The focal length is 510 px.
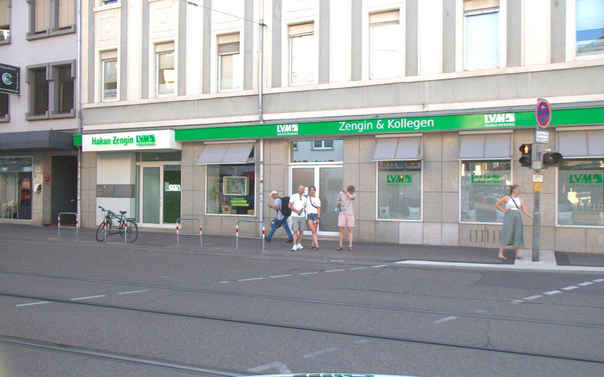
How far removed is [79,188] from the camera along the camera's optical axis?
69.3ft

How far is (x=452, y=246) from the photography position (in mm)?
15012

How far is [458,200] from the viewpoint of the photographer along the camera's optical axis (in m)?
15.0

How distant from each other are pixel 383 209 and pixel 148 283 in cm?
877

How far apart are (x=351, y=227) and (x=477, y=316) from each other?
7.63 m

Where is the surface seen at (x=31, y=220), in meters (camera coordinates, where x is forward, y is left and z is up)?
(22.20, 12.04, -1.47)

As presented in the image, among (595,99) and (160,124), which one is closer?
(595,99)

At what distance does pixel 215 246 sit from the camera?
16095 millimetres

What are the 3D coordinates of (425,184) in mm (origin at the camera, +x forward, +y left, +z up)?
(15367, -3590, 36)

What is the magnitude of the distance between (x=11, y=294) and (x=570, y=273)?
10617mm

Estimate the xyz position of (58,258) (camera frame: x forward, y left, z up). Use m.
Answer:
(12.94, 6.33, -1.76)

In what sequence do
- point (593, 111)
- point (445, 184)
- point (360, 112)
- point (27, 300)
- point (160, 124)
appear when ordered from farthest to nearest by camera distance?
point (160, 124) > point (360, 112) > point (445, 184) > point (593, 111) > point (27, 300)

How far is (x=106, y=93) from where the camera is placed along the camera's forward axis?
2132 centimetres

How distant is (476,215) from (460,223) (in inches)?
19.7

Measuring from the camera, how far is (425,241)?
50.4ft

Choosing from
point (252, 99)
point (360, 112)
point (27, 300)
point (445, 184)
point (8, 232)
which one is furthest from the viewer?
point (8, 232)

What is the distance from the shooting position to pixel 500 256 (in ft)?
41.7

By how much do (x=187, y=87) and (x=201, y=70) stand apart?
83 cm

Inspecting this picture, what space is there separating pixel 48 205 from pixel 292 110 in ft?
40.8

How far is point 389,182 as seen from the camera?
1587cm

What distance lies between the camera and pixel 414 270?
1122 cm

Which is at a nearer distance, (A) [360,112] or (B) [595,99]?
(B) [595,99]

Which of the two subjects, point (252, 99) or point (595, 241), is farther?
point (252, 99)
